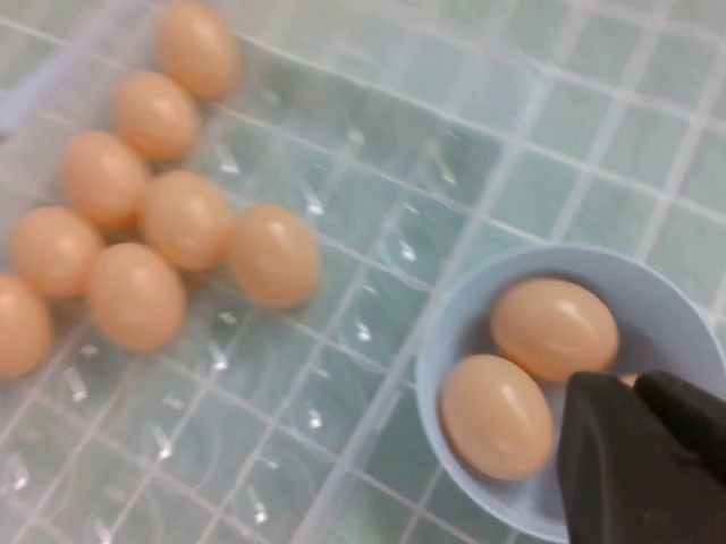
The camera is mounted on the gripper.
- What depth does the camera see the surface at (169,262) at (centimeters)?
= 33.4
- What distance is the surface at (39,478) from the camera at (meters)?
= 0.327
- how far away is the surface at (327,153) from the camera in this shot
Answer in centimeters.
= 36.4
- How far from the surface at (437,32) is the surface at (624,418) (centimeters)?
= 33.6
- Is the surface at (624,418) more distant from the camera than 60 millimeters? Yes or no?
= Yes
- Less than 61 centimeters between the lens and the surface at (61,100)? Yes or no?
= Yes
